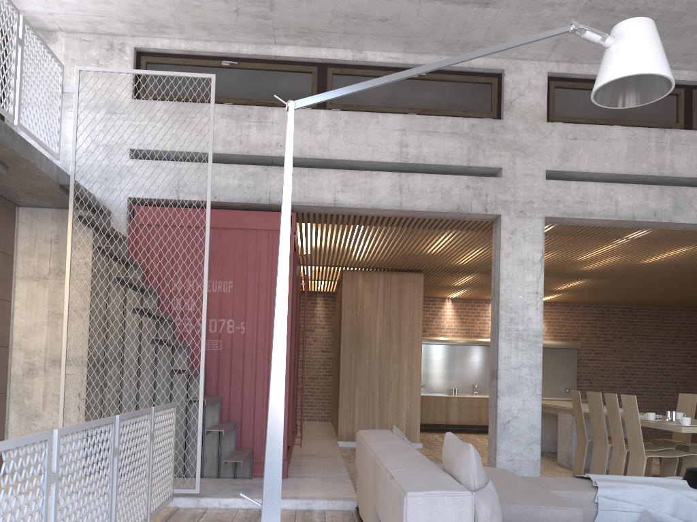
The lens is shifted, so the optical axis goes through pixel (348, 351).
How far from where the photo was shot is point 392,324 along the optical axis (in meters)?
10.8

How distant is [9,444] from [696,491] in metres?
4.94

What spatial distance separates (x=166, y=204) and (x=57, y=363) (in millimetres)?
2197

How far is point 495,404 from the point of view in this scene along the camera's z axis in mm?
7004

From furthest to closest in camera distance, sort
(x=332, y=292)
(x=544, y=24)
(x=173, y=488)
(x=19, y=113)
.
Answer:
(x=332, y=292), (x=544, y=24), (x=173, y=488), (x=19, y=113)

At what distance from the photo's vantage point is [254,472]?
6854 millimetres

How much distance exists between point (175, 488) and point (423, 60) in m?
5.53

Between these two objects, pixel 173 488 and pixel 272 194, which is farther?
pixel 272 194

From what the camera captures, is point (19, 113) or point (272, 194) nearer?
point (19, 113)

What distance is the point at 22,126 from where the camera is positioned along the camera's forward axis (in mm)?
5036

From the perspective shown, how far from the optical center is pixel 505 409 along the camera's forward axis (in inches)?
274

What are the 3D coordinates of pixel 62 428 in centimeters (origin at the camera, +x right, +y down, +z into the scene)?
(-148, 40, 310)

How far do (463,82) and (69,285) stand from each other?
5032 mm

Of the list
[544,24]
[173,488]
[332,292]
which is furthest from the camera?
[332,292]

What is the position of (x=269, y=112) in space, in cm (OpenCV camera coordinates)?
(-92, -276, 690)

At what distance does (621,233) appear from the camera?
782cm

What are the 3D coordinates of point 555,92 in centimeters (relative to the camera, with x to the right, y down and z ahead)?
(250, -314, 723)

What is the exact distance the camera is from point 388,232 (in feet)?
26.9

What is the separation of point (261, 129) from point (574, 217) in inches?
151

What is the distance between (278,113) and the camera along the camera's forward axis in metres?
6.91

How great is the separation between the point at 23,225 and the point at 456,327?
1045cm

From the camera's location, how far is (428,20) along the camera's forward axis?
6.36 m

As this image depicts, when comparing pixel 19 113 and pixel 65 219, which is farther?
pixel 65 219
